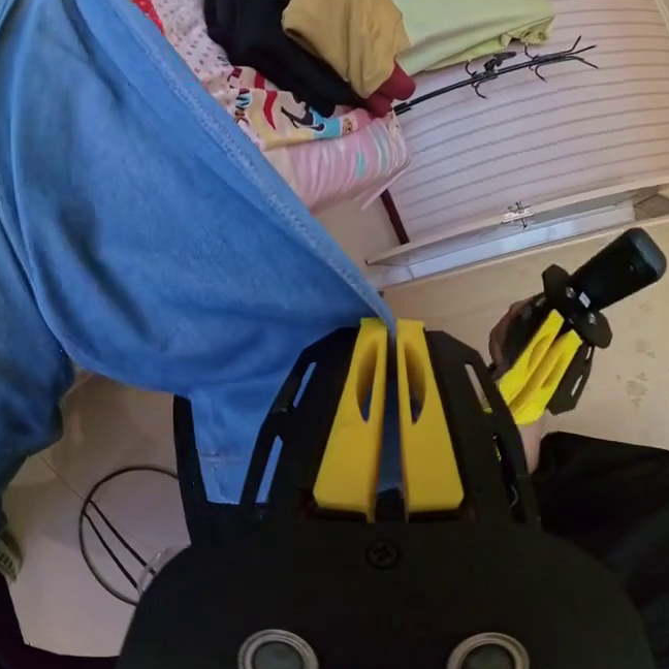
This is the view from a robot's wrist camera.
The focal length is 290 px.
1. In this image, is point (533, 129) over 2700 mm away from the camera? True or false?
False
2. Which of point (307, 451) or point (539, 126) is the shorter distance from the camera?
Point (307, 451)
3. Point (307, 451) is how far from point (539, 126) (millimeters)?
Approx. 2361 mm
4. Depth to point (527, 99), please. Give it in millimeters.
Approx. 1277 mm
5. Need depth of point (581, 116) from the camera. Give it in millimeters.
Approx. 1131 mm
6. Measure point (527, 99) to point (473, 439), straight line. Give it in millimeters.
Approx. 2357 mm
